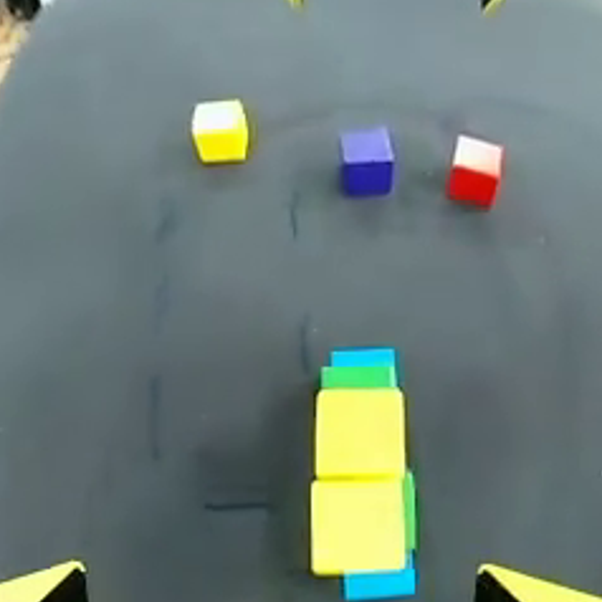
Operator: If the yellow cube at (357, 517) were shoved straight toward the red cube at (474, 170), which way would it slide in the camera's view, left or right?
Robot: right
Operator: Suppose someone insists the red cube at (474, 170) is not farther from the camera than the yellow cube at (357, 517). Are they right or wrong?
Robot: wrong
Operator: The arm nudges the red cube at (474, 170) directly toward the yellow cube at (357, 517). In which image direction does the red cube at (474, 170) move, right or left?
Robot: left
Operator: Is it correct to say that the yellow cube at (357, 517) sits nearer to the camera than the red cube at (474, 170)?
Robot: yes
